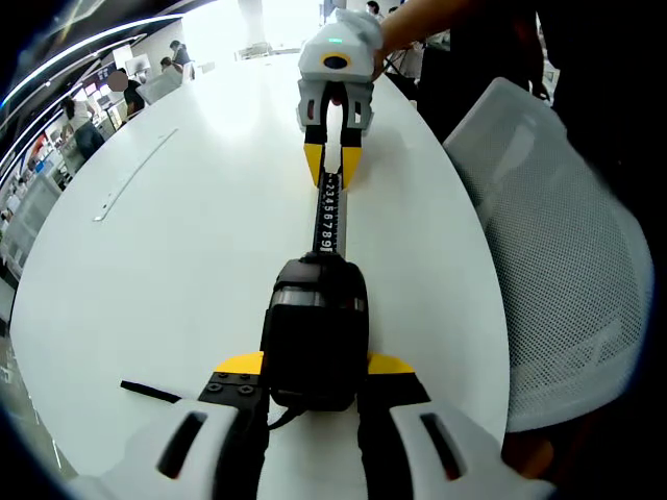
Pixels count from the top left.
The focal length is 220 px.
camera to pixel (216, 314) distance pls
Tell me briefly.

About 6.4 inches from the camera.

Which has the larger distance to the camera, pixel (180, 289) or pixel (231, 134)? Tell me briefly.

Pixel (231, 134) sits farther back.

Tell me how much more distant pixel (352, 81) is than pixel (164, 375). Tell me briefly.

Pixel (352, 81) is 2.4 inches farther back.

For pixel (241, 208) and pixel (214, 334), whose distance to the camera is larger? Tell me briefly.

Pixel (241, 208).

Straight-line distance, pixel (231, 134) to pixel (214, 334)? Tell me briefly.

It's about 13.4 inches.

